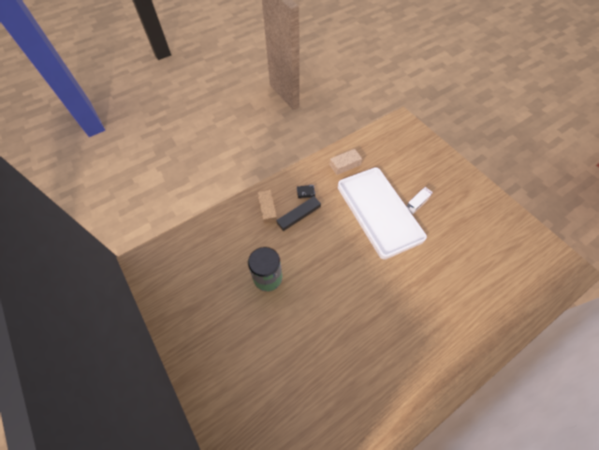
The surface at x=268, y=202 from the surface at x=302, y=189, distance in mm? 108
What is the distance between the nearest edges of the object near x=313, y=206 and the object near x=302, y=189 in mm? 9
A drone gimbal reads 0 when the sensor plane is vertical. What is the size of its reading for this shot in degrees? 61
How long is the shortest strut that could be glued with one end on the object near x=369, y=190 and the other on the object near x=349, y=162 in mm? 34
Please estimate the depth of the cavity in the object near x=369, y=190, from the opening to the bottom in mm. 17
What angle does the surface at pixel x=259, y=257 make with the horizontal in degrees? 0
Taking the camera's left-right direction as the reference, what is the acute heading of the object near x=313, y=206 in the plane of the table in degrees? 37
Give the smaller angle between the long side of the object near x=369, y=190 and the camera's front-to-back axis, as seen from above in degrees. 24
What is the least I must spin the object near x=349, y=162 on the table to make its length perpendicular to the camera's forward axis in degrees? 27
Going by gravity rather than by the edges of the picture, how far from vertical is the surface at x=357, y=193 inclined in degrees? 90
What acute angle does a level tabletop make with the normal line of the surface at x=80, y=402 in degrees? 0
